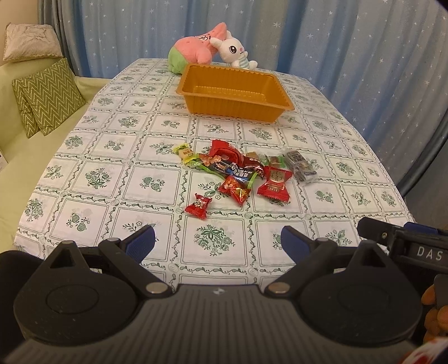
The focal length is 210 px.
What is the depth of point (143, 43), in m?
0.925
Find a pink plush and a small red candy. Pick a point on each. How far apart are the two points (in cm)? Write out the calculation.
Pink plush: at (196, 50), depth ≈ 58.2 cm
Small red candy: at (198, 206), depth ≈ 29.1 cm
Offset across the image ≈ 44.9 cm
Depth offset = 58.2 - 29.1 = 29.1 cm
Distance = √(offset across the image² + depth offset²) = √(44.9² + 29.1²) = 53.5 cm
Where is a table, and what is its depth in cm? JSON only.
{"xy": [92, 179], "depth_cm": 31.2}
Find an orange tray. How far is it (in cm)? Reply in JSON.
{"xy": [235, 108], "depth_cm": 46.4}
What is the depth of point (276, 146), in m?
0.439
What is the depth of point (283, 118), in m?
0.529
